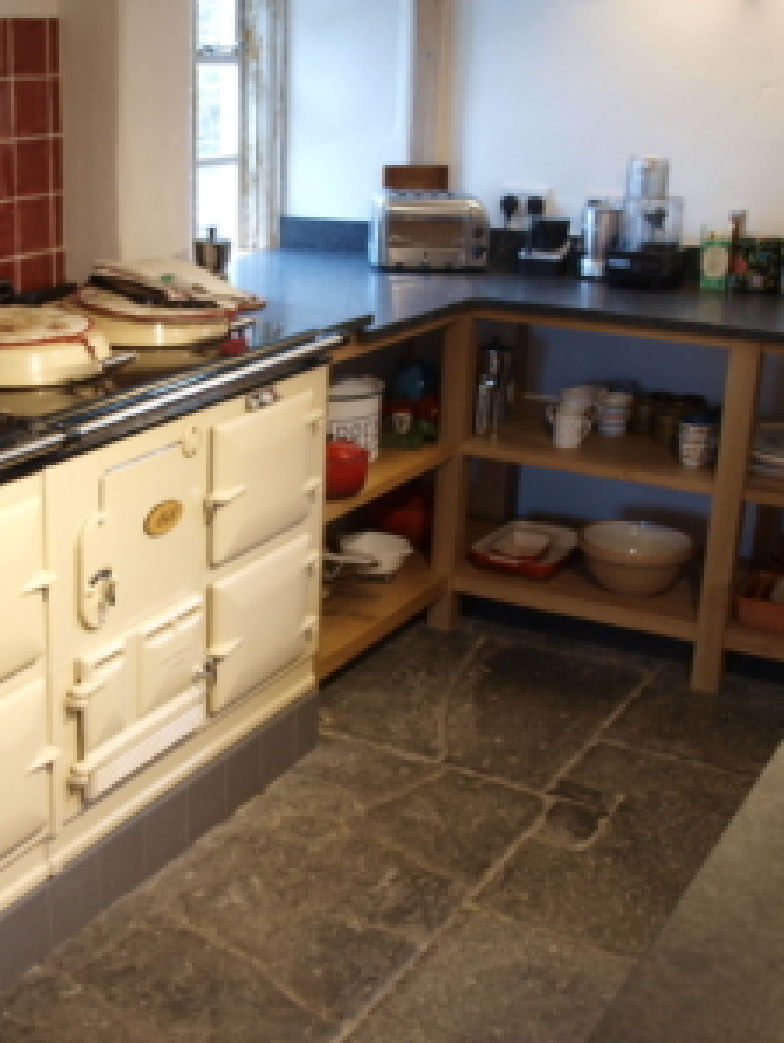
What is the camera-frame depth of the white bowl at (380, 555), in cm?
364.3
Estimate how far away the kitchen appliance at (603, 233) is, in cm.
367.0
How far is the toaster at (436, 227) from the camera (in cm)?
372.1
